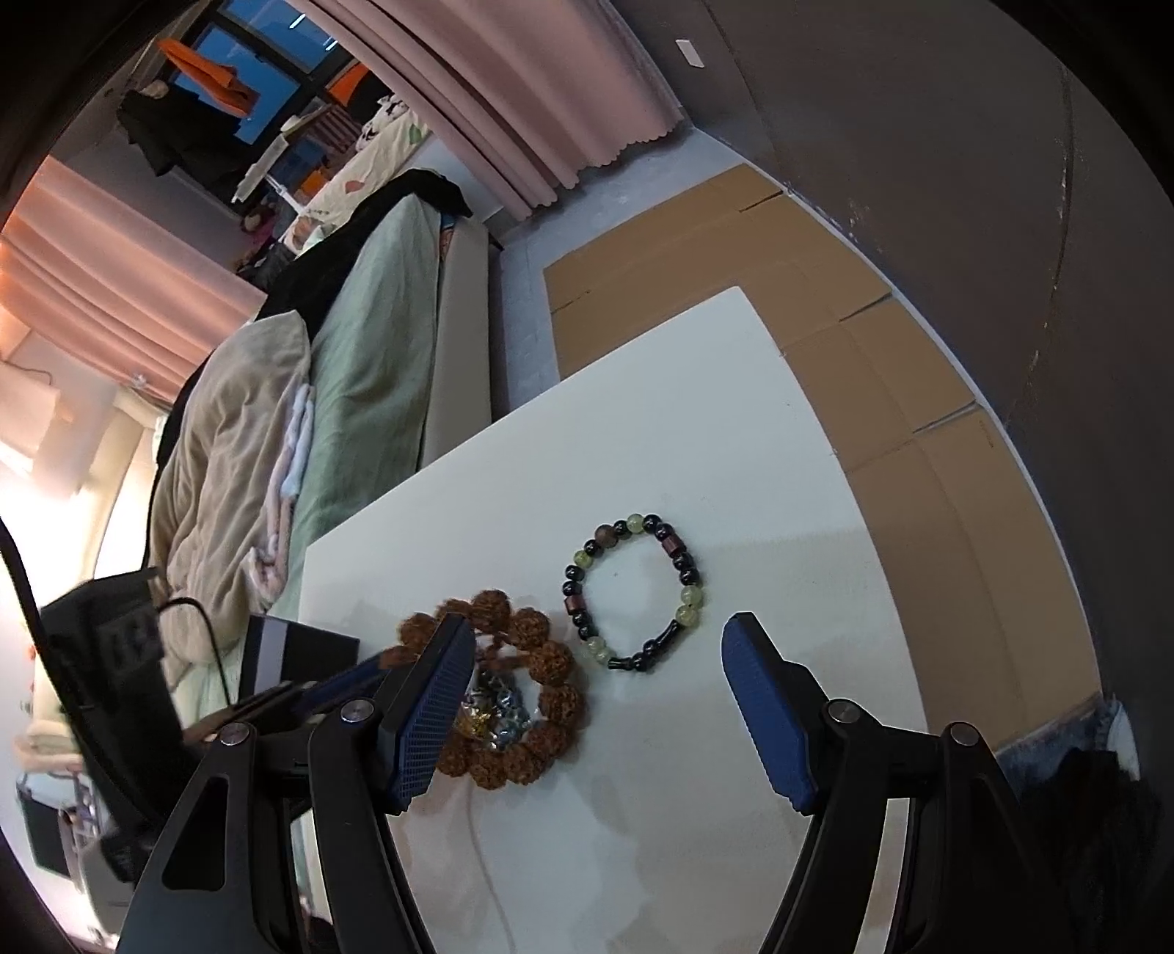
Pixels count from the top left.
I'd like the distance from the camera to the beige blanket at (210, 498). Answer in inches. Its depth is about 20.4 inches.
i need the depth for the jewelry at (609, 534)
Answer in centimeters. Roughly 20.1 centimeters.
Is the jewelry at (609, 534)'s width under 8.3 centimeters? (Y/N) Y
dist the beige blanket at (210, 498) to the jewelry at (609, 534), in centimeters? Approximately 68.5 centimeters.
